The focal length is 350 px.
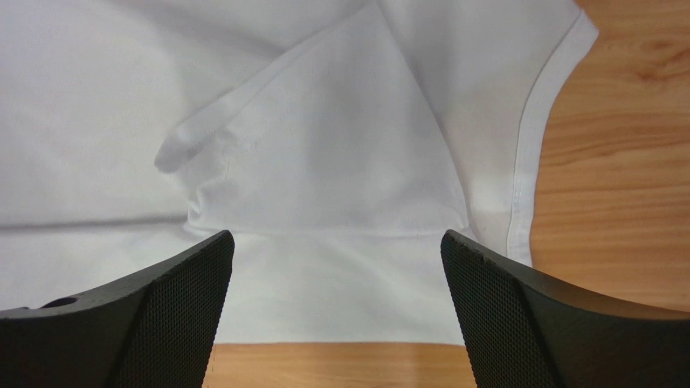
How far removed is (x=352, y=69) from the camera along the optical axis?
192 millimetres

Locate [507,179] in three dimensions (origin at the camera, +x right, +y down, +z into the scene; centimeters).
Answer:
(10.1, -0.8, 20.8)

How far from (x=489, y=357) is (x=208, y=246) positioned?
0.097m

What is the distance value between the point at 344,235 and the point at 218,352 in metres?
0.158

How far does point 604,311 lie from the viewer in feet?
0.202

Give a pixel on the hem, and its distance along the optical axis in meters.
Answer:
(526, 161), 0.203 meters

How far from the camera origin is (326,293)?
254 mm

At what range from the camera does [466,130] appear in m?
0.200

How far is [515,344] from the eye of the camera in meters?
0.087

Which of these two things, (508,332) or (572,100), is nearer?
(508,332)

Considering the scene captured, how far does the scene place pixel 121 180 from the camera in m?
0.232

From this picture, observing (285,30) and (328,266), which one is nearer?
(285,30)

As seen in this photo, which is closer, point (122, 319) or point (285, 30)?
point (122, 319)

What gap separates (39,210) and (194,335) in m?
0.223

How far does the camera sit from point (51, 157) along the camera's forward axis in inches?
9.06

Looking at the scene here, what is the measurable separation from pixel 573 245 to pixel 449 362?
0.419ft

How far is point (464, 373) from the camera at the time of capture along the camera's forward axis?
0.898 ft

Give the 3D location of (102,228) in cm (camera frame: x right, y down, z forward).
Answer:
(-17.2, 2.6, 24.9)
